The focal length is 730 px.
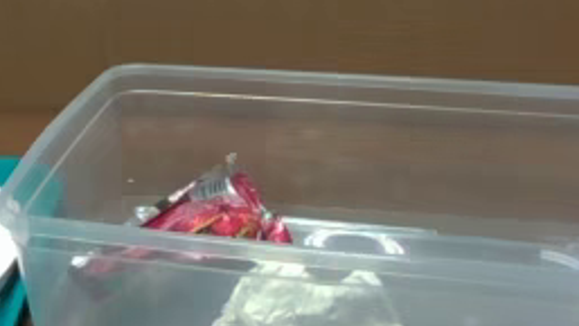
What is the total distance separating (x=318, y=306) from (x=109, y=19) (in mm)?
382

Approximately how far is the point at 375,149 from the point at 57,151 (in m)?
0.196

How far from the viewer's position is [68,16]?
594 mm

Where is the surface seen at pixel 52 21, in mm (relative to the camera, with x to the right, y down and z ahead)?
(-201, -120, 595)

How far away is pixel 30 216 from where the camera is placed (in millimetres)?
288

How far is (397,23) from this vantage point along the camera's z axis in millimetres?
593

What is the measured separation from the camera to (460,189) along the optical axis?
1.514 feet

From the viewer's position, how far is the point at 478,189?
460 millimetres

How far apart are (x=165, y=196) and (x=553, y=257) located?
0.235 meters

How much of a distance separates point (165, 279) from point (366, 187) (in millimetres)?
199

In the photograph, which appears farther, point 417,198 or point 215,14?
point 215,14

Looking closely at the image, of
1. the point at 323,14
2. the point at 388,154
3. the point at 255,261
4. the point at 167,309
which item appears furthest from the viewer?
the point at 323,14

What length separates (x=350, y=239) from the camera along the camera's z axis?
460mm

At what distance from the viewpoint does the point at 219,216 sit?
0.408m

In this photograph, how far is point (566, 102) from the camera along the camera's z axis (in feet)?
1.380

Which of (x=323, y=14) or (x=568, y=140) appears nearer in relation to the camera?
(x=568, y=140)

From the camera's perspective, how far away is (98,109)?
39.5cm

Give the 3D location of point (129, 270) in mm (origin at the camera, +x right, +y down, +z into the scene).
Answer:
(-66, 44, 295)

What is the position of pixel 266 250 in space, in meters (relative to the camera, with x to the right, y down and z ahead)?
(-0.010, 0.033, 0.280)

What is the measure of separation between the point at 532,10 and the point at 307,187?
249 mm

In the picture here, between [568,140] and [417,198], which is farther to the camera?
[417,198]

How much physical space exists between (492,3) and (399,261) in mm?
365

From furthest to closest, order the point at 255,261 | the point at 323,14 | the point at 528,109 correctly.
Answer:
the point at 323,14
the point at 528,109
the point at 255,261
